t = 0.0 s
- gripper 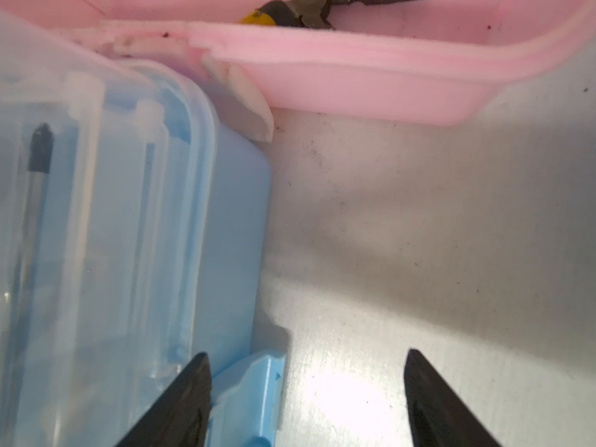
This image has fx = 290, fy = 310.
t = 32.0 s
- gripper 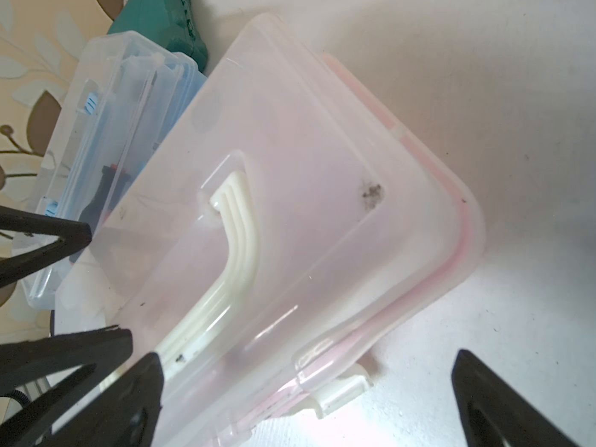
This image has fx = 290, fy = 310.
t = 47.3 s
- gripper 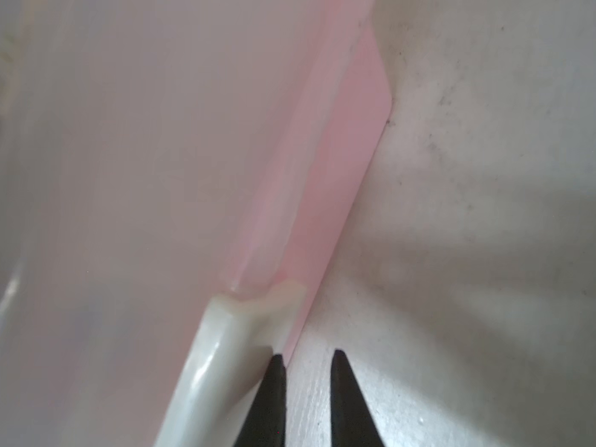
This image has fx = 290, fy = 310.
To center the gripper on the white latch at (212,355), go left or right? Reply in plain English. It's left for the white latch at (212,355).
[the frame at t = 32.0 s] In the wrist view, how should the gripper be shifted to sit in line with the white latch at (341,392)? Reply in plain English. Just 0.031 meters to the right and 0.110 meters down.
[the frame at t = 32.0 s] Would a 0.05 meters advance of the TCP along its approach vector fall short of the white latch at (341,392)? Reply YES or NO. YES
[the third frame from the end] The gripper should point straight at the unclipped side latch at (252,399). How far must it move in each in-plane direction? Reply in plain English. 0.022 meters to the left and 0.053 meters down in the gripper frame.
